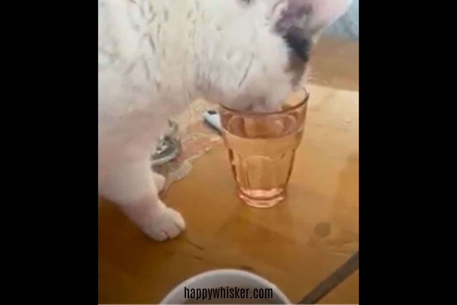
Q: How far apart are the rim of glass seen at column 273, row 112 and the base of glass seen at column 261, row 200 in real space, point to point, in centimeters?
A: 10.4 centimetres.
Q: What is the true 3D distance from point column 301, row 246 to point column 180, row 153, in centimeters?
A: 19.4 centimetres.
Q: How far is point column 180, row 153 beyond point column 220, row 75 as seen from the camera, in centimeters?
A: 17.4 centimetres.
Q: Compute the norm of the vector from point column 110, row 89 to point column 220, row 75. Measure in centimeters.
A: 10.1 centimetres.
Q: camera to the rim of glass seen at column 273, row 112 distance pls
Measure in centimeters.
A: 85.6 centimetres.
